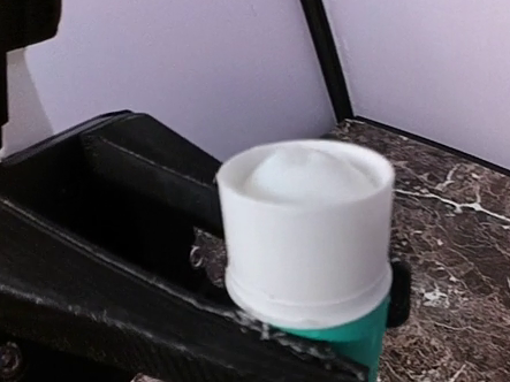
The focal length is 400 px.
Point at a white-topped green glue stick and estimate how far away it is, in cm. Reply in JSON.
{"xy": [305, 205], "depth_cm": 4.4}
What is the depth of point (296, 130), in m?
0.78
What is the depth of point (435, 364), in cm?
38.7
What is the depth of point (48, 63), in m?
0.44
